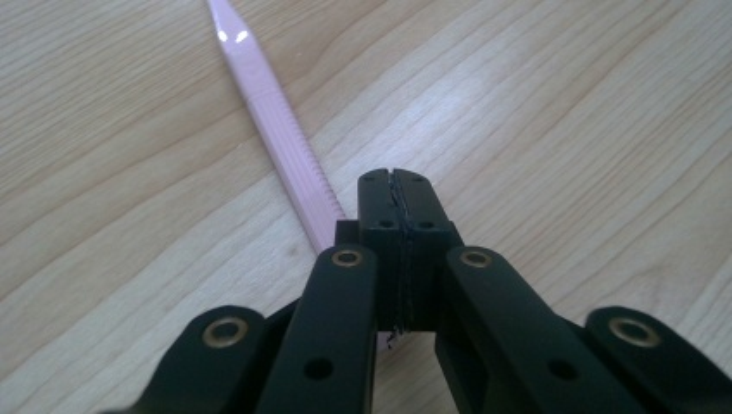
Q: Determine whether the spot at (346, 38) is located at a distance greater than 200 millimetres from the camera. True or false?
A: false
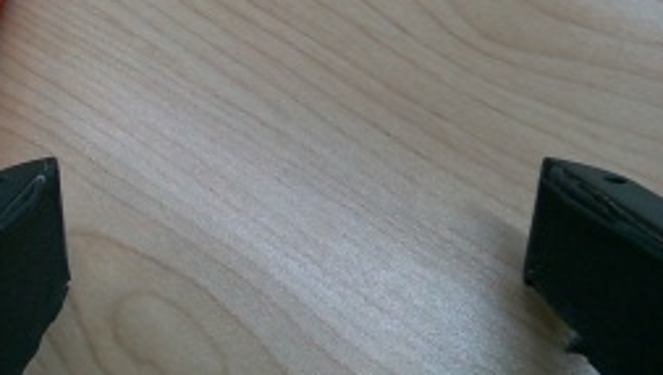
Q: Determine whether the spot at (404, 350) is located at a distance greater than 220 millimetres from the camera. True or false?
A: false
